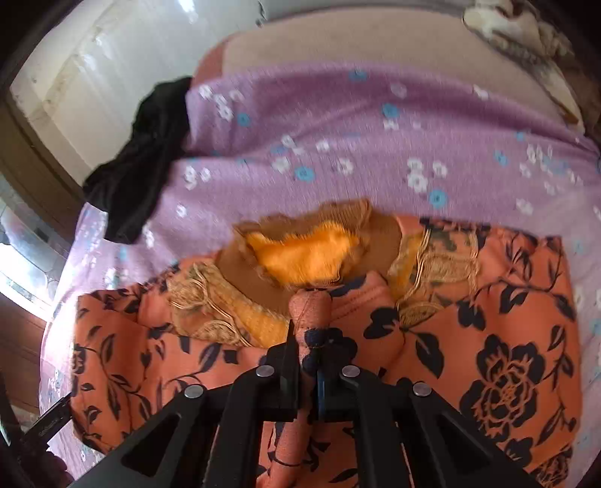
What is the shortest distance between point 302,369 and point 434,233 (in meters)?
0.12

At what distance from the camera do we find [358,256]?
143 mm

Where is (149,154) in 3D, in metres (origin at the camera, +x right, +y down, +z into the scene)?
(-0.260, -0.186, 0.290)

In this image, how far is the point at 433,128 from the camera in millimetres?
212

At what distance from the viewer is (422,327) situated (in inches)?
4.51

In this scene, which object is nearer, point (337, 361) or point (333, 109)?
point (337, 361)

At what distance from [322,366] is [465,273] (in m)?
0.11

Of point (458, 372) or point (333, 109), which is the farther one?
point (333, 109)

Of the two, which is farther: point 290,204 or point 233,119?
point 233,119

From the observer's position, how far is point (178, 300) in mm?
155

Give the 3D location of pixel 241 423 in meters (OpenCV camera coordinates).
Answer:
(-0.018, 0.044, 0.052)

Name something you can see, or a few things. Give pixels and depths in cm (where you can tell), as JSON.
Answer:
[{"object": "black garment", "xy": [143, 161], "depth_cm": 28.8}, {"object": "purple sheet", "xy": [338, 124], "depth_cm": 24.9}, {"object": "orange dress", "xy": [488, 338]}]

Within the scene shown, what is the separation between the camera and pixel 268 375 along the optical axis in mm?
75

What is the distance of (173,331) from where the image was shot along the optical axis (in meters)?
0.15

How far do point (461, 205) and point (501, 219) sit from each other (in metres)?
0.04

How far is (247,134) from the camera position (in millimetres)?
291

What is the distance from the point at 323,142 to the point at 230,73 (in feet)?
0.67

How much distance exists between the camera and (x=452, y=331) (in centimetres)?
10.7
